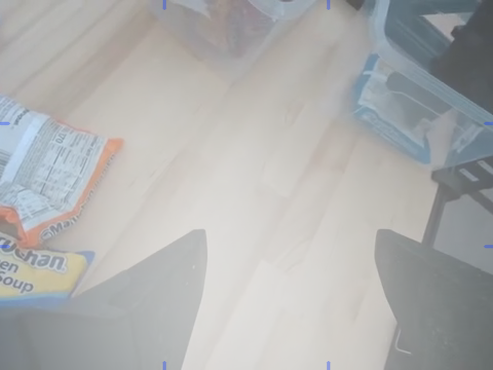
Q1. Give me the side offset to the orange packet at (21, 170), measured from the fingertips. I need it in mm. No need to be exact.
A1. 217 mm left

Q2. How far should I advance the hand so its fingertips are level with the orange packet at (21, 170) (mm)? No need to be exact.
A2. 170 mm

